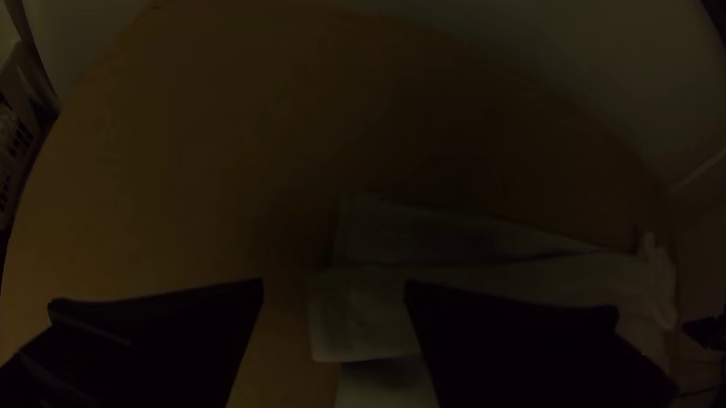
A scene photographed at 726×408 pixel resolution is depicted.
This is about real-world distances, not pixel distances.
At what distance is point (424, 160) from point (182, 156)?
0.172 meters

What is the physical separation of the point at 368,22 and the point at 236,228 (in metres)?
0.271

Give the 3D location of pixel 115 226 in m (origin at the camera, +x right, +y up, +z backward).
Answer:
(-0.155, -0.013, -0.129)

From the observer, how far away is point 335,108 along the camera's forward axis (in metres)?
0.208

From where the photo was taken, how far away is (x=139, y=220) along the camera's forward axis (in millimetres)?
136

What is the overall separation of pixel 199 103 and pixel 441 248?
7.89 inches

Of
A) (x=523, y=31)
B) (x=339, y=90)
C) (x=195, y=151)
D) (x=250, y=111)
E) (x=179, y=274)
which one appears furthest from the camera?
(x=523, y=31)

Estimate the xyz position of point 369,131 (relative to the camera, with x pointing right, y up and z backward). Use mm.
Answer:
(5, 54, -206)

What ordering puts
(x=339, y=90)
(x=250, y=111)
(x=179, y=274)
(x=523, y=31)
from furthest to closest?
(x=523, y=31) > (x=339, y=90) > (x=250, y=111) > (x=179, y=274)

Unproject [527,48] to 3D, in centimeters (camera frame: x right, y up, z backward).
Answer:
(24.8, 22.7, -32.1)

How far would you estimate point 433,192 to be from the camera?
19.8cm

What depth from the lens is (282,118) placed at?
0.629 feet

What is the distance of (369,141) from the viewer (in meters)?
0.202

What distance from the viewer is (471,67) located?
294 millimetres

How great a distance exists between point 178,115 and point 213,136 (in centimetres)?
3.9

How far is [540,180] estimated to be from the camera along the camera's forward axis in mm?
243

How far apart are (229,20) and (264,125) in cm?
16.5

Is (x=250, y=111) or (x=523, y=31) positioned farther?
(x=523, y=31)

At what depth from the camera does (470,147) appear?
0.230 meters

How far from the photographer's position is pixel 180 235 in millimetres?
141

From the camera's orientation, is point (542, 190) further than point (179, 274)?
Yes

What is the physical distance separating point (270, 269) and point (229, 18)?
26.7 centimetres

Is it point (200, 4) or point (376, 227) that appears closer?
point (376, 227)
